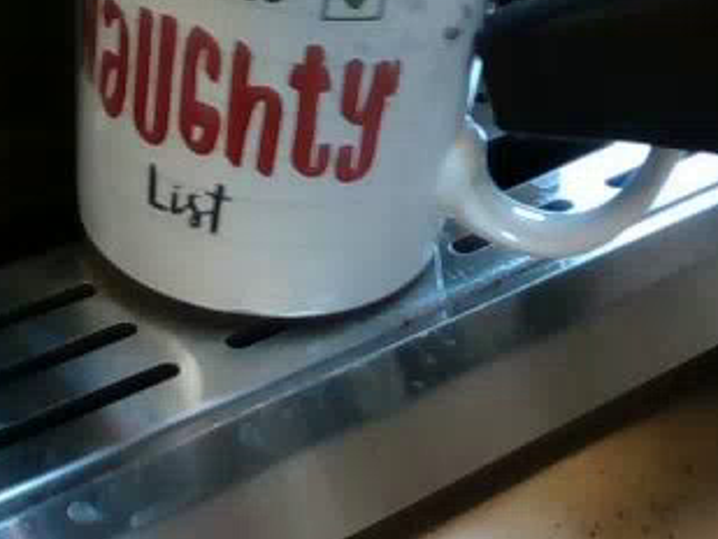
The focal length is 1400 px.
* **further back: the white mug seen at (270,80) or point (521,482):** point (521,482)
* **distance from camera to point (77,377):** 26 cm
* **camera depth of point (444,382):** 28 cm
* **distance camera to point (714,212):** 33 cm
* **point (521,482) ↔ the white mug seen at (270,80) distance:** 13 cm
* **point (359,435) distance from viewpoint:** 27 cm
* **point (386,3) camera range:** 24 cm
